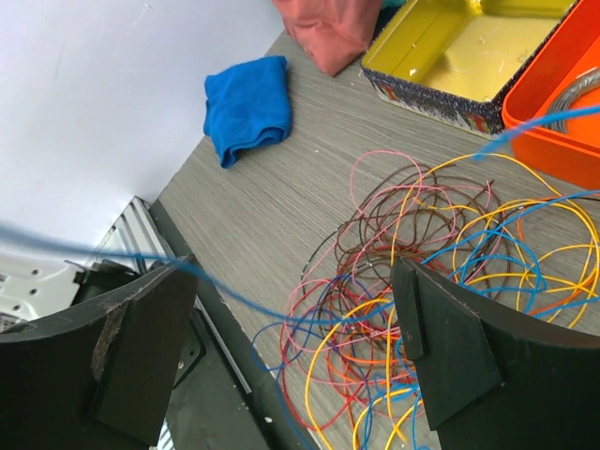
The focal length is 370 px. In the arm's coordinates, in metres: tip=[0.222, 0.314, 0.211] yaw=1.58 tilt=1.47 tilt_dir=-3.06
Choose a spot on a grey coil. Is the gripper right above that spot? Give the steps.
Grey coil: at (577, 93)
Going straight down, the gripper lands at: (440, 357)
Error right in the picture ≈ 0.153 m
Error up in the picture ≈ 0.181 m
Picture right, in the arm's axes = (cos(yaw), sin(yaw)) = (cos(1.58), sin(1.58)) = (-0.009, 1.000)
Picture up, in the arm's axes = (-sin(yaw), cos(yaw)) = (-1.000, -0.009)
Move = error right × picture right + error up × picture up = 0.153 × (-0.009, 1.000) + 0.181 × (-1.000, -0.009) = (-0.182, 0.151) m
Target = tip + move = (0.222, 0.314) + (-0.182, 0.151) = (0.040, 0.465) m
Length of the move = √((-0.182)² + 0.151²) = 0.236 m
Lined up (within 0.02 m)? 0.236 ≥ 0.02, so no
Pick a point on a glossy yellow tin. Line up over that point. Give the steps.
Glossy yellow tin: at (459, 47)
Going straight down, the gripper lands at: (440, 357)
Error right in the picture ≈ 0.089 m
Error up in the picture ≈ 0.315 m
Picture right, in the arm's axes = (cos(yaw), sin(yaw)) = (cos(1.58), sin(1.58)) = (-0.009, 1.000)
Picture up, in the arm's axes = (-sin(yaw), cos(yaw)) = (-1.000, -0.009)
Move = error right × picture right + error up × picture up = 0.089 × (-0.009, 1.000) + 0.315 × (-1.000, -0.009) = (-0.316, 0.086) m
Target = tip + move = (0.222, 0.314) + (-0.316, 0.086) = (-0.094, 0.400) m
Length of the move = √((-0.316)² + 0.086²) = 0.327 m
Already lined up (within 0.02 m)? 0.327 ≥ 0.02, so no
